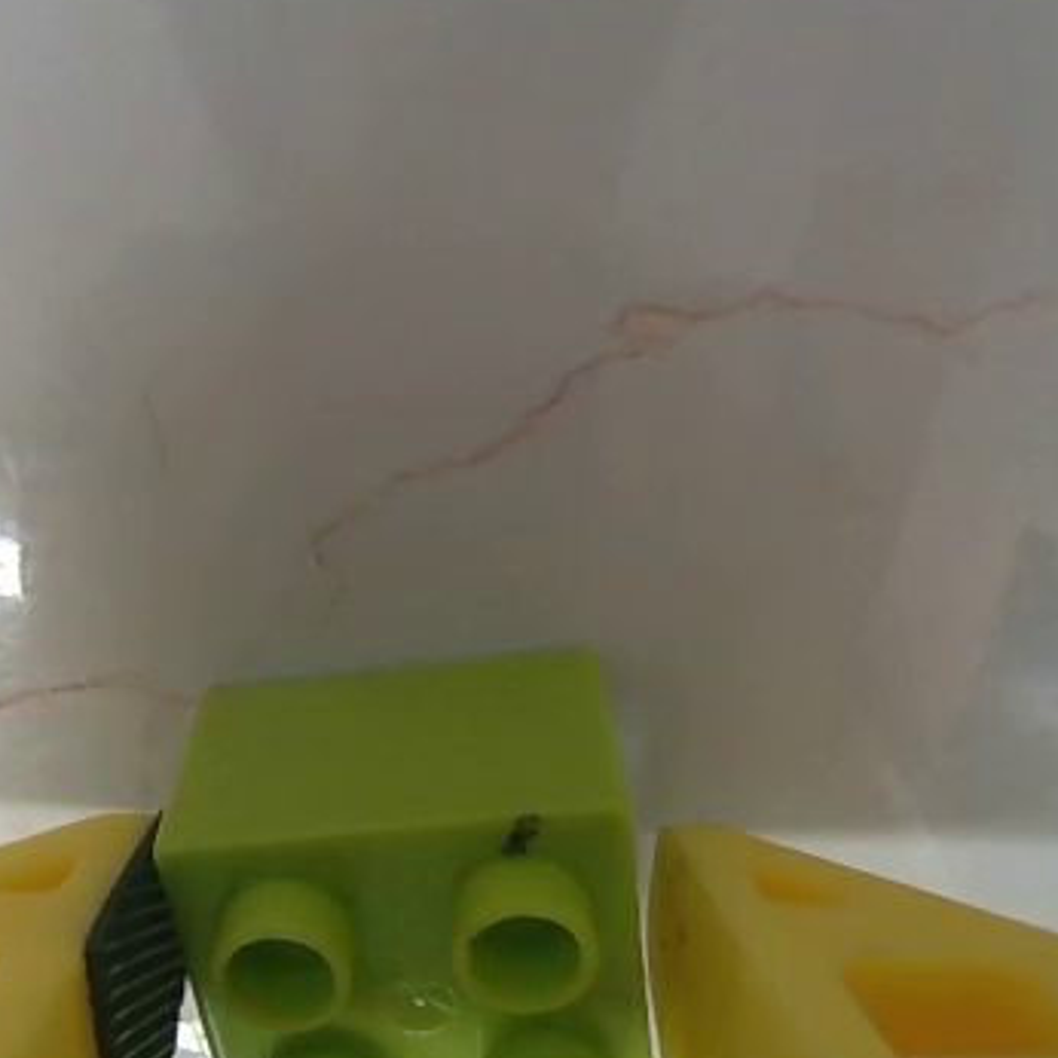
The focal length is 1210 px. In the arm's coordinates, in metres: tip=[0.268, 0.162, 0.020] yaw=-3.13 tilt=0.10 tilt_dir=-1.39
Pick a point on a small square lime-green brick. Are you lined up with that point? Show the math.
Small square lime-green brick: pixel (405, 765)
Going straight down, the gripper lands at: (415, 873)
Gap right in the picture: about -0.001 m
Gap up in the picture: about 0.014 m
Picture right, in the arm's axes = (cos(yaw), sin(yaw)) = (cos(-3.13), sin(-3.13)) = (-1.000, -0.012)
Picture up, in the arm's axes = (-sin(yaw), cos(yaw)) = (0.012, -1.000)
Move = gap right * picture right + gap up * picture up = -0.001 * (-1.000, -0.012) + 0.014 * (0.012, -1.000) = (0.001, -0.014) m
Goal = tip + move = (0.268, 0.162) + (0.001, -0.014) = (0.269, 0.148) m
Length of the move = sqrt(0.001^2 + (-0.014)^2) = 0.014 m
Lined up (within 0.02 m)? 0.014 < 0.02, so yes
